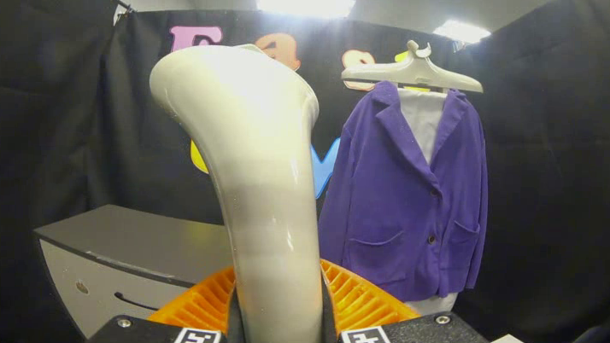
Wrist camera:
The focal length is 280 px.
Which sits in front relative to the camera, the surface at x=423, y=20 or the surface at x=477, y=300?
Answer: The surface at x=477, y=300
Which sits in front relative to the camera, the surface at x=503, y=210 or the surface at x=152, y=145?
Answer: The surface at x=503, y=210
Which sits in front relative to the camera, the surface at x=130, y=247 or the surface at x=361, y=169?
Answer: The surface at x=130, y=247
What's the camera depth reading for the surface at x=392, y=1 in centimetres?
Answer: 236.3 cm
